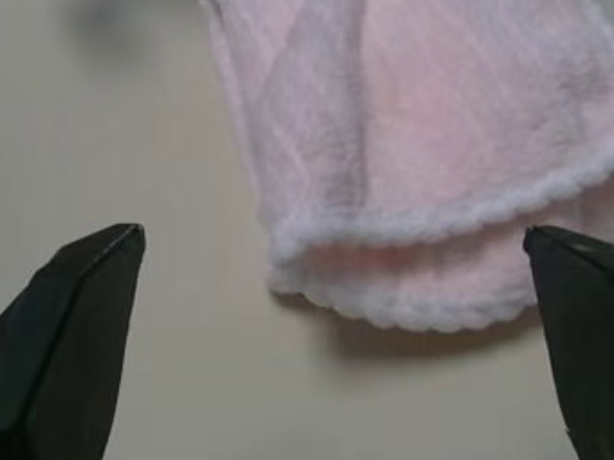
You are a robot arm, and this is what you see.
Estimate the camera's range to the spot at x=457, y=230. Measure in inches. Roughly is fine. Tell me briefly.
The spot at x=457, y=230 has a depth from the camera of 8 in.

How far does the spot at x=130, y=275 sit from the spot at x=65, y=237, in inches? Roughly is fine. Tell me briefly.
The Euclidean distance from the spot at x=65, y=237 to the spot at x=130, y=275 measures 4 in.

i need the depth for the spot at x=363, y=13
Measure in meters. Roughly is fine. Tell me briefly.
The spot at x=363, y=13 lies at roughly 0.23 m from the camera.

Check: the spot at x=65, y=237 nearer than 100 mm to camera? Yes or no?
no

